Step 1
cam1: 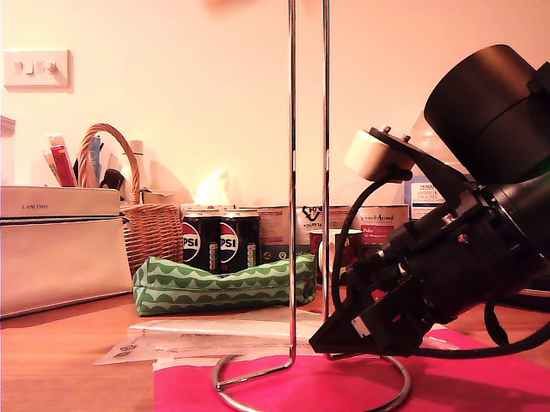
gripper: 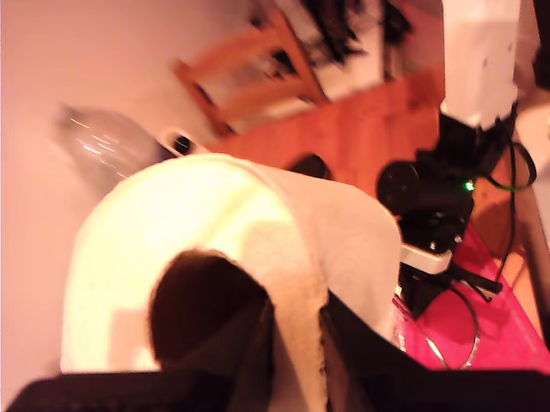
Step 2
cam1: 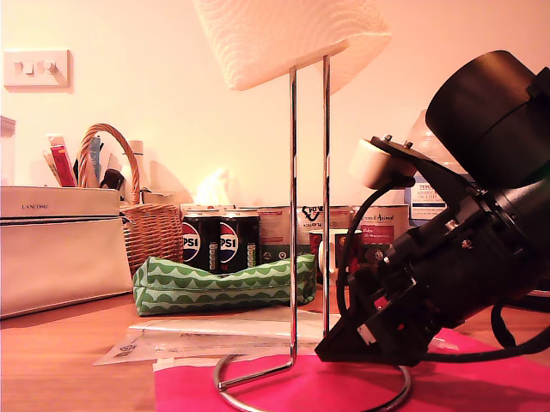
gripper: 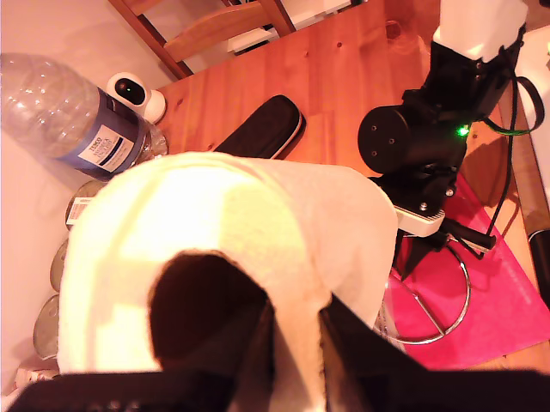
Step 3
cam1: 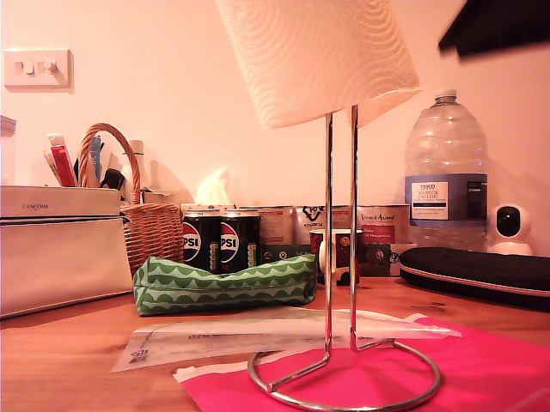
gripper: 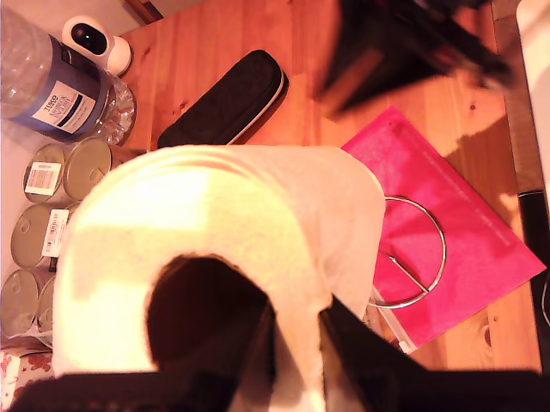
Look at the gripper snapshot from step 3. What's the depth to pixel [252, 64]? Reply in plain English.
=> Looks like 58.0 cm.
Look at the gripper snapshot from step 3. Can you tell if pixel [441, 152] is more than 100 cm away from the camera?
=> no
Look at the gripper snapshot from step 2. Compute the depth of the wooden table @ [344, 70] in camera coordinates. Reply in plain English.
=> The camera is 65.7 cm from the wooden table @ [344, 70].
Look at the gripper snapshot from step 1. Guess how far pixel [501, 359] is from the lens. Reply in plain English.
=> Pixel [501, 359] sits about 45.8 cm away.
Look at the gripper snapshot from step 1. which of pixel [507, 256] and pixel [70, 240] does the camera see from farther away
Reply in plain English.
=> Pixel [70, 240], by depth.
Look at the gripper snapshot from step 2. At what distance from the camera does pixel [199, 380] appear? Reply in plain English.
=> It's roughly 6.0 cm from the lens.
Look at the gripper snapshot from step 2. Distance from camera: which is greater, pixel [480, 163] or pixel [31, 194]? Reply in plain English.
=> Pixel [31, 194] is further.
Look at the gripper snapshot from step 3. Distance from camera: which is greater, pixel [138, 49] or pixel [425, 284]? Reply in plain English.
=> Pixel [138, 49] is the farther one.
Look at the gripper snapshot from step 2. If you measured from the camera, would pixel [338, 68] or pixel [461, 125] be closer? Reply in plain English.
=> Should be pixel [461, 125].
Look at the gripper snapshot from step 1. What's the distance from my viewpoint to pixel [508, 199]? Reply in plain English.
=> It's 54.8 cm away.
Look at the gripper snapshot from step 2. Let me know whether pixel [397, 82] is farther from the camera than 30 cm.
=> yes
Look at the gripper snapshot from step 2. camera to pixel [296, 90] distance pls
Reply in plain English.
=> Roughly 69.6 cm.
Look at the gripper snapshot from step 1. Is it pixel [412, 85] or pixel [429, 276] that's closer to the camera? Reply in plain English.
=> Pixel [429, 276] is nearer the lens.
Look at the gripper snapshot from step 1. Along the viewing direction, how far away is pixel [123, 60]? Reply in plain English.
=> I'd say 93.6 cm.
